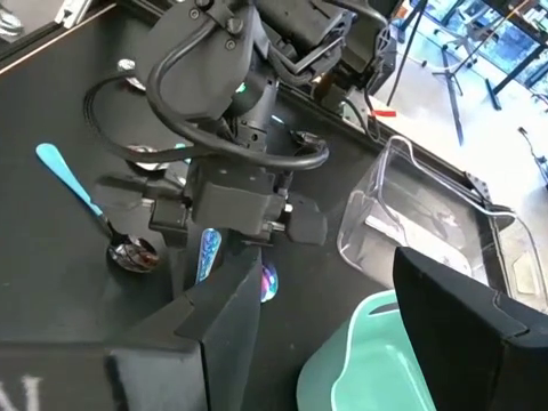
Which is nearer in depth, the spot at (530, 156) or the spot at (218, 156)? the spot at (218, 156)
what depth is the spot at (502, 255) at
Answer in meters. roughly 0.59 m
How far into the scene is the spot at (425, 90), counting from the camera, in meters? roughly 3.16 m
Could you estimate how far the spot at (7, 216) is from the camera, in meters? roughly 0.33 m
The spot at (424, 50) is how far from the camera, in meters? roughly 3.73 m
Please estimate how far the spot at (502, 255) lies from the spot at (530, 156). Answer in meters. roughly 3.57 m
